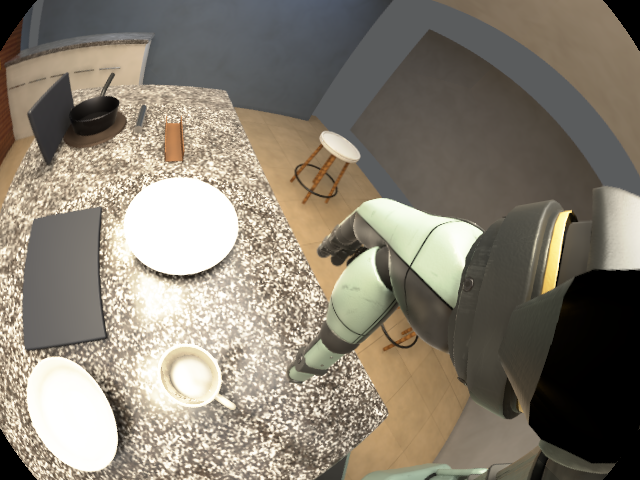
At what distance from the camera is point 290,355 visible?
0.39 metres

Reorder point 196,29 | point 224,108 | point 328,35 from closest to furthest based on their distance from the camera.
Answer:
point 224,108 → point 196,29 → point 328,35

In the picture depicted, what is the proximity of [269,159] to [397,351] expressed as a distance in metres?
2.37

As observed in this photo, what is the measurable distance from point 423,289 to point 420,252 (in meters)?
0.01

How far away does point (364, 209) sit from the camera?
0.13 m

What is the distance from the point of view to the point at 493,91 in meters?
2.21

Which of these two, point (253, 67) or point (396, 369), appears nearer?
point (396, 369)

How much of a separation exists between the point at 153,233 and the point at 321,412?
488mm

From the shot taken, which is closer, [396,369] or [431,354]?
[396,369]

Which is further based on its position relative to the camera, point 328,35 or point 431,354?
point 328,35

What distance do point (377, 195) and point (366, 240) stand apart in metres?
3.28

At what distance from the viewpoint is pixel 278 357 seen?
1.235ft

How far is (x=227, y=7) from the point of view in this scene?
138.5cm

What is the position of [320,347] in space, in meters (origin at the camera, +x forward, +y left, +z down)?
(0.109, 0.000, 0.057)

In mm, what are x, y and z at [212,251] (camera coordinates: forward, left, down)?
(413, 215, 23)

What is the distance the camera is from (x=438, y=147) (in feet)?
10.50

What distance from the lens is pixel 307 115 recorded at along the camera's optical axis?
3.53 m

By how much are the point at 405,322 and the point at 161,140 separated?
7.464ft

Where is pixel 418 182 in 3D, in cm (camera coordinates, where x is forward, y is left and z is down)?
(361.1, -174.3, -101.7)

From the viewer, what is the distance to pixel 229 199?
53.2cm

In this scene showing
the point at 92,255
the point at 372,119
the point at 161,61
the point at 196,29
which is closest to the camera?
the point at 92,255

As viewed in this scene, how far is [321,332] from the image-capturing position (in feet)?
0.36

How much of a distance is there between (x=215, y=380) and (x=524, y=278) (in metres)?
0.35
